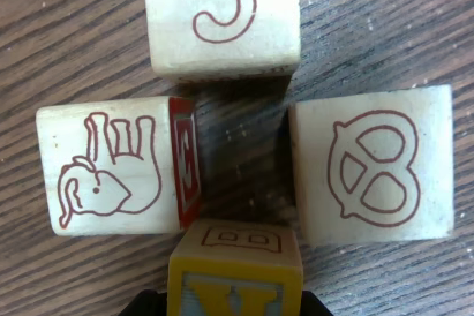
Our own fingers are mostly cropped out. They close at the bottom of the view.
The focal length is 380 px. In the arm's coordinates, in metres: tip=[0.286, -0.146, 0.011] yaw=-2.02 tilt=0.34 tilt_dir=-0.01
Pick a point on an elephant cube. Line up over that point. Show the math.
Elephant cube: pixel (117, 144)
Going straight down, the gripper lands at: (215, 312)
Offset right in the picture: about -0.020 m
Offset up in the picture: about 0.043 m
Picture right, in the arm's axes = (cos(yaw), sin(yaw)) = (cos(-2.02), sin(-2.02)) = (-0.434, -0.901)
Picture up, in the arm's axes = (-sin(yaw), cos(yaw)) = (0.901, -0.434)
Move = offset right * picture right + offset up * picture up = -0.020 * (-0.434, -0.901) + 0.043 * (0.901, -0.434) = (0.047, -0.001) m
Target = tip + move = (0.286, -0.146) + (0.047, -0.001) = (0.333, -0.147) m
Distance to move = sqrt(0.047^2 + (-0.001)^2) = 0.047 m
Already lined up (within 0.02 m)? 0.047 >= 0.02, so no
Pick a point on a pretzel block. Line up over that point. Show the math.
Pretzel block: pixel (373, 138)
Going straight down, the gripper lands at: (215, 312)
Offset right in the picture: about 0.032 m
Offset up in the picture: about 0.046 m
Picture right, in the arm's axes = (cos(yaw), sin(yaw)) = (cos(-2.02), sin(-2.02)) = (-0.434, -0.901)
Picture up, in the arm's axes = (-sin(yaw), cos(yaw)) = (0.901, -0.434)
Move = offset right * picture right + offset up * picture up = 0.032 * (-0.434, -0.901) + 0.046 * (0.901, -0.434) = (0.028, -0.049) m
Target = tip + move = (0.286, -0.146) + (0.028, -0.049) = (0.314, -0.195) m
Distance to move = sqrt(0.028^2 + (-0.049)^2) = 0.056 m
Already lined up (within 0.02 m)? 0.056 >= 0.02, so no
